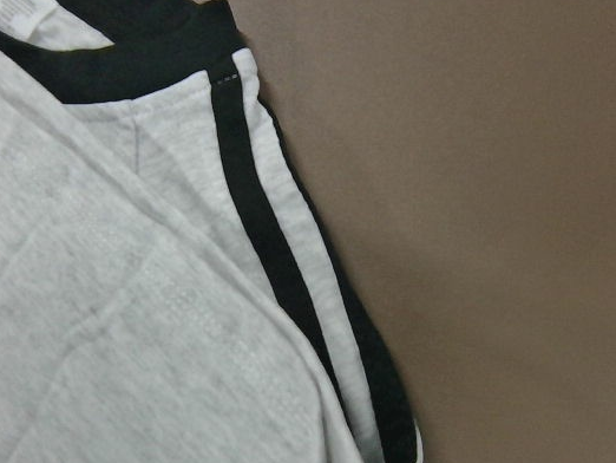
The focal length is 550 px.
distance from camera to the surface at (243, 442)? That's 17.8 cm.
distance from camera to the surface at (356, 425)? That's 17.7 cm.
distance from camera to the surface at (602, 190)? That's 18.0 cm.
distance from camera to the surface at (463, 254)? That's 18.3 cm.
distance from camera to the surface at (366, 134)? That's 19.1 cm.
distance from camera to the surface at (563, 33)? That's 18.7 cm.
